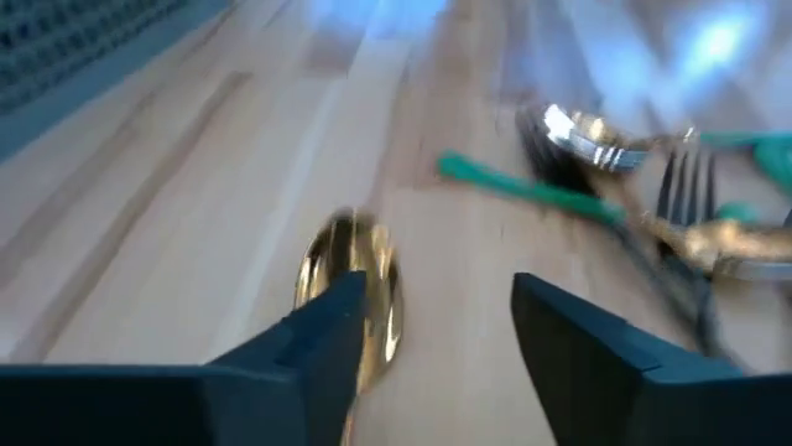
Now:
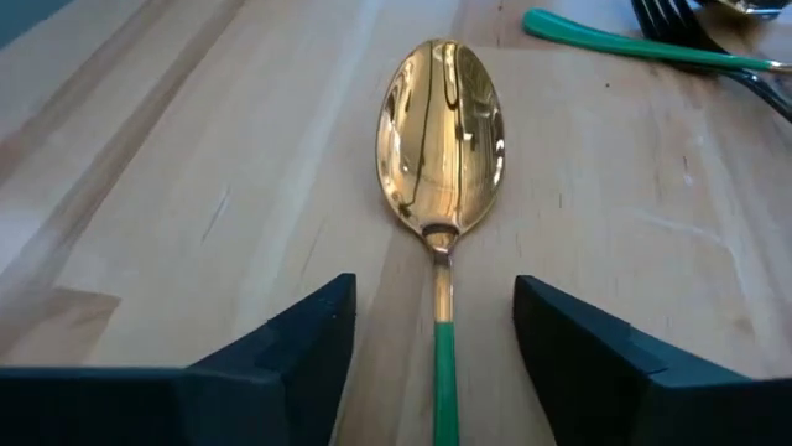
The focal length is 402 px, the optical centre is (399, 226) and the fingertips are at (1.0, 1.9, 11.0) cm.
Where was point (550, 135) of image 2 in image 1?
[449, 281]
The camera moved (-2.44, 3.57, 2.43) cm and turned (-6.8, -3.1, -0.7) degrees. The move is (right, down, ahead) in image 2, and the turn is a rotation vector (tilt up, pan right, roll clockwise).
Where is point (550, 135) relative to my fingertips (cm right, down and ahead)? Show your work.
In image 1: (449, 281)
Lens distortion: small
With the camera's turn undone = (449, 281) rotated by (6.8, 3.1, 0.7) degrees = (470, 234)
Shift in y = 234 − 135 = 99 px
Pixels from centre = 234 − 226 = 8 px
Depth = (focal length × move down − pixels from centre × move ahead) / shift = (402 × 3.57 − 8 × 2.43) / 99 = (1435.14 − 19.44) / 99 = 1415.7 / 99 = 14.3 cm
Right of the camera = (x − centre x) × depth / focal length = (550 − 399) × 14.3 / 402 = 5.4 cm
Down from the camera = (y − centre y) × depth / focal length = (135 − 226) × 14.3 / 402 = -3.2 cm
Offset = (right, down, depth) − fingertips = (5.4, -3.2, 14.3) − (1.0, 1.9, 11.0) = (4.4, -5.1, 3.3) cm
Is that point where the fingertips would close? no
